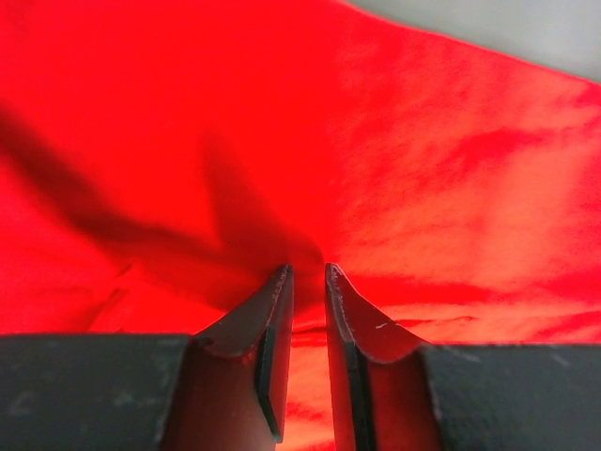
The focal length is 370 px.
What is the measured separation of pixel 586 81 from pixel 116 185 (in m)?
0.20

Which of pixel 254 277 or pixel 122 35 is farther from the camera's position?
pixel 254 277

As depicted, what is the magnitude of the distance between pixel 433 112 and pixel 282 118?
0.204 feet

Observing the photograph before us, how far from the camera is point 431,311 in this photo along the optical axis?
0.19 meters

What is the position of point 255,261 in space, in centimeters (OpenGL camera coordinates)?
(-2.0, -1.4, -14.7)

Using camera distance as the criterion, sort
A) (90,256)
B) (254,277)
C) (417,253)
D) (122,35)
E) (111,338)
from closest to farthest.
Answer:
(111,338), (122,35), (90,256), (254,277), (417,253)

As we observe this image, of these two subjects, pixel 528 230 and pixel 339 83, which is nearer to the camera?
pixel 339 83

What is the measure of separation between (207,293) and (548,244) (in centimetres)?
18.7

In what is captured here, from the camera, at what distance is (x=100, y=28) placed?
0.10 metres

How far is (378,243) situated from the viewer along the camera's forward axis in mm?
159

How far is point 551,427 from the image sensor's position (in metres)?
0.03

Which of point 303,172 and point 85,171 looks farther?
point 303,172

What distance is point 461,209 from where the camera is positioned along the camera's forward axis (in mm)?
170

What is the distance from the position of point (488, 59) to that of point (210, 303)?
0.15 metres

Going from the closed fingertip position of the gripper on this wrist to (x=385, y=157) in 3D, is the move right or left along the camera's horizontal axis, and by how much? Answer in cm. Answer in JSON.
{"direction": "right", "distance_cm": 3.1}

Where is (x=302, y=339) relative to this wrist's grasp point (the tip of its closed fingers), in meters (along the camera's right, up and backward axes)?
(-0.002, -0.033, -0.019)

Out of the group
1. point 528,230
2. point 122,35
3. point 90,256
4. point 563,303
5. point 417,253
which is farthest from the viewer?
point 563,303

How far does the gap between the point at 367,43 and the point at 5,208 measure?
0.13m

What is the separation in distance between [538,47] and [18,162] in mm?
195

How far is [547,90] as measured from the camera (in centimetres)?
16.0

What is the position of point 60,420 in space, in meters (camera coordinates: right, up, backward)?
(-0.020, -0.016, -0.030)

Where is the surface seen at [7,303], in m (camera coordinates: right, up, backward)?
(-0.099, -0.026, -0.121)

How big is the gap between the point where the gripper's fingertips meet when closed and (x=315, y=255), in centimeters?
0.9

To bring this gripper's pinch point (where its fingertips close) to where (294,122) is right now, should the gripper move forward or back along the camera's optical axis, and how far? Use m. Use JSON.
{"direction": "back", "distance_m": 0.020}

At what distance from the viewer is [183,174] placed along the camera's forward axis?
124 millimetres

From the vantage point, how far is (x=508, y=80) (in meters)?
0.15

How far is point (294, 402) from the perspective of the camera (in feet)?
0.59
